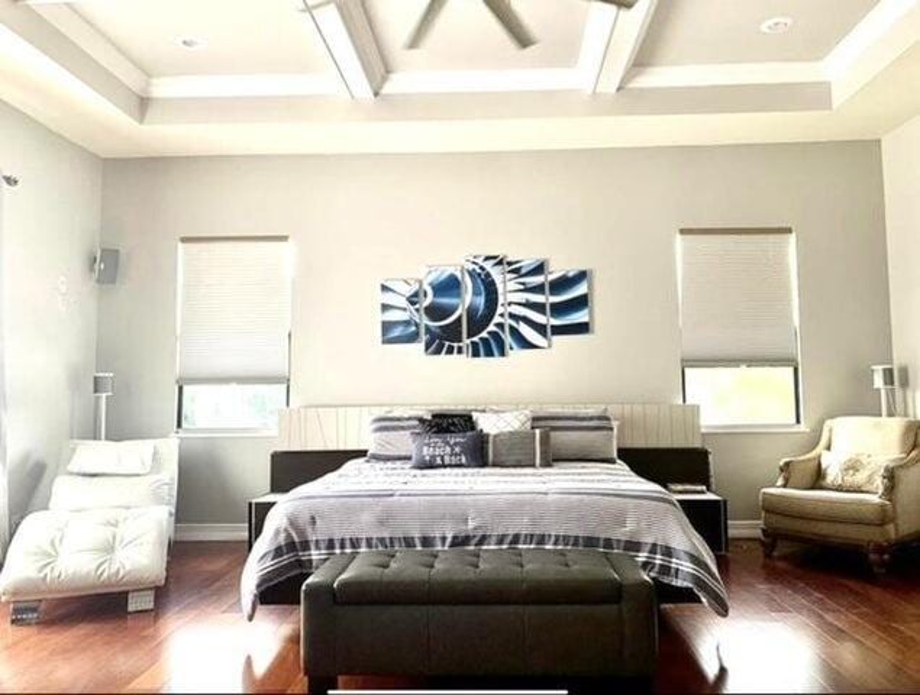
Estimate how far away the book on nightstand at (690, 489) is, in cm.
509.8
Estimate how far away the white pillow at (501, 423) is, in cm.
496.5
